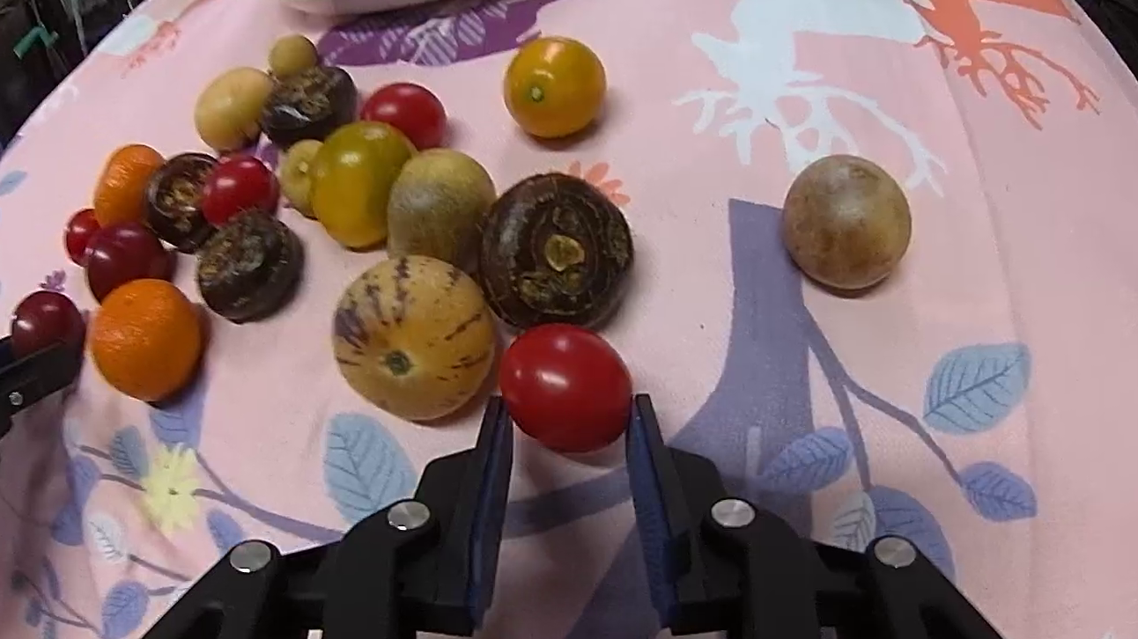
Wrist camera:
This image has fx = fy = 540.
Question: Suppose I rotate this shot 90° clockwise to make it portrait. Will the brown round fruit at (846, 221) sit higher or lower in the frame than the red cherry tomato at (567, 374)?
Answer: lower

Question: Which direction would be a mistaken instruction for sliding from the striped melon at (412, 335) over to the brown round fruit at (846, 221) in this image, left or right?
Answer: left

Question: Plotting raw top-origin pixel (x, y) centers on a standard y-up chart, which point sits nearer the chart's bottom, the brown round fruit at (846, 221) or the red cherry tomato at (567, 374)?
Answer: the brown round fruit

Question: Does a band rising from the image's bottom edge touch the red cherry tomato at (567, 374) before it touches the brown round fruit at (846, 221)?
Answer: yes

